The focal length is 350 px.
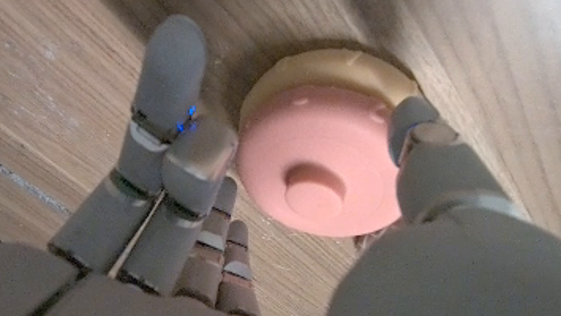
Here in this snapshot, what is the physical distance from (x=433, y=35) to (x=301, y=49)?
51 mm

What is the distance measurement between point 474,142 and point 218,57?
12.5 cm

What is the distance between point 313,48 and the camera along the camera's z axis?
0.167m

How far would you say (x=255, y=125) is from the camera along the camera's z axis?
0.524 ft

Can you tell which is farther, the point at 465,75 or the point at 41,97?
the point at 41,97

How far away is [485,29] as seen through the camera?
0.149m

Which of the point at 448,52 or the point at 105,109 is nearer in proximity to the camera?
the point at 448,52

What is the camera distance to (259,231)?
0.275 metres

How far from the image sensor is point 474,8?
0.146 meters

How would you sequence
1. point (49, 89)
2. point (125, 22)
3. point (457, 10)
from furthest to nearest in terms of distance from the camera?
point (49, 89) > point (125, 22) > point (457, 10)

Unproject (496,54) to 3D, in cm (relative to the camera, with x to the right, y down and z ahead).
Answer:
(7.9, -3.4, 15.4)

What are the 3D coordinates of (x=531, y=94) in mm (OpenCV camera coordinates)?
(96, -21, 161)

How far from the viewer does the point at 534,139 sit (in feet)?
0.571

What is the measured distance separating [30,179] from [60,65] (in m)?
0.171

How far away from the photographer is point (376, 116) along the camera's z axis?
14.5cm

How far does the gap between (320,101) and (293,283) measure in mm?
216

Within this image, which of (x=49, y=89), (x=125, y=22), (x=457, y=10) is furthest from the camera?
(x=49, y=89)

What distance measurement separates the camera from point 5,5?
187 millimetres

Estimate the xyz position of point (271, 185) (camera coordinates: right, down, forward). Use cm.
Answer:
(-0.6, 1.3, 17.1)

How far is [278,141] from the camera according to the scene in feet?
0.514

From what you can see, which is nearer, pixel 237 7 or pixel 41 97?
pixel 237 7

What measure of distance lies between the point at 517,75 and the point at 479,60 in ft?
0.049

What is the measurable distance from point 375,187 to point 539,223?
0.105 meters
